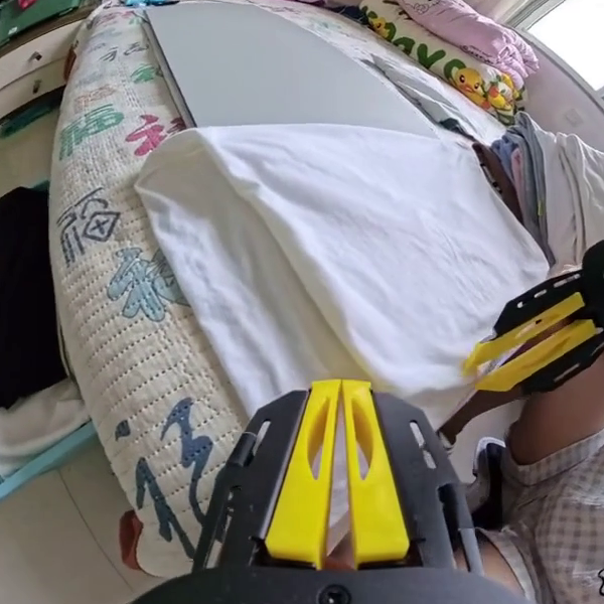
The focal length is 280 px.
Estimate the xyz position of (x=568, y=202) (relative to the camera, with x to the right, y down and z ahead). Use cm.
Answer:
(56.3, -26.9, 44.0)

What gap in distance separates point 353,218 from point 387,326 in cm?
11.4

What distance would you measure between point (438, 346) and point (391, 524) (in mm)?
225

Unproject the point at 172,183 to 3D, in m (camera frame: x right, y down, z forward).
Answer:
(-0.137, -0.130, 0.281)

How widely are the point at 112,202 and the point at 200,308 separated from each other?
0.16 m

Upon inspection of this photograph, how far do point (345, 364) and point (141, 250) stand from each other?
0.673 feet

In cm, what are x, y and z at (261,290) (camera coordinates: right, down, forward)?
(-3.4, -1.0, 24.2)

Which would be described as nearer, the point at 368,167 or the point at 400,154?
the point at 368,167

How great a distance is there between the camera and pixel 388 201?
295mm

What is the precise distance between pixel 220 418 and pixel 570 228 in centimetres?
73.6

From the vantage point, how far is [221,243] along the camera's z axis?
0.854ft

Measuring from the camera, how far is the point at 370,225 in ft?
0.92

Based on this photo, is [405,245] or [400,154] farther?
[400,154]

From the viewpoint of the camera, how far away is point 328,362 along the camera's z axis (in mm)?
217

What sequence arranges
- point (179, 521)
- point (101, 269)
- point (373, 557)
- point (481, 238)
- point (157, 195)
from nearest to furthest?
point (373, 557) < point (179, 521) < point (101, 269) < point (157, 195) < point (481, 238)

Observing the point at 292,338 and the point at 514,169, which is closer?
the point at 292,338

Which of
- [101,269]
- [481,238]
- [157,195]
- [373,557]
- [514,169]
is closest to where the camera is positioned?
[373,557]

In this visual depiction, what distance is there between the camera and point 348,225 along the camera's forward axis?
0.918 ft

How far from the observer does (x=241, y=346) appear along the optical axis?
0.707ft

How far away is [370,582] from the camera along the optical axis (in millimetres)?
34

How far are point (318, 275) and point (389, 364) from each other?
0.10 meters

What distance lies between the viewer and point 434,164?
42.0 centimetres

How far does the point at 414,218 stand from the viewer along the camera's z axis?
298 mm
